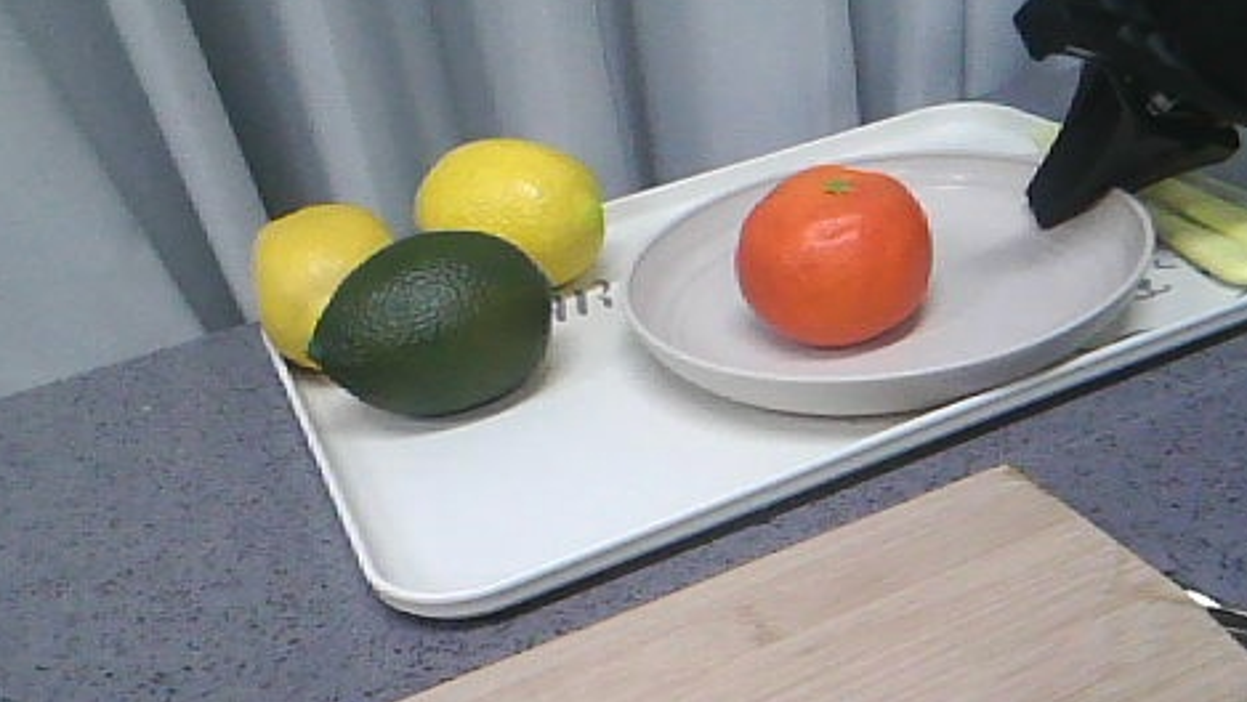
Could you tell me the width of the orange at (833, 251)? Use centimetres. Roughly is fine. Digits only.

7

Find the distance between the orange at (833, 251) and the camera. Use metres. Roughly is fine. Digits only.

0.45

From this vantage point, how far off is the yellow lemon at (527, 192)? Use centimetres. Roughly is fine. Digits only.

53

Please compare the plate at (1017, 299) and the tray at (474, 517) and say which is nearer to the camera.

tray

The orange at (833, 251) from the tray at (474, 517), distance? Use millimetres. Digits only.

153

